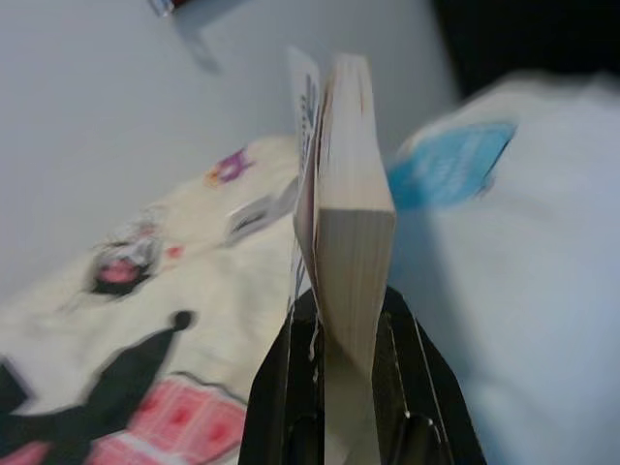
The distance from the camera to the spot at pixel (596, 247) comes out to 14.8 cm.
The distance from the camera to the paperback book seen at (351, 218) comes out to 7.4 cm.
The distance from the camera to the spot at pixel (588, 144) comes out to 18.7 cm.
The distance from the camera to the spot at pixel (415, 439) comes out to 6.8 cm.
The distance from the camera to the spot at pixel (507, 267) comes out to 15.1 cm.
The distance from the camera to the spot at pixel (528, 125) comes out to 22.6 cm.
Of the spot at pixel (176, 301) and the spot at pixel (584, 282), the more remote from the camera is the spot at pixel (176, 301).
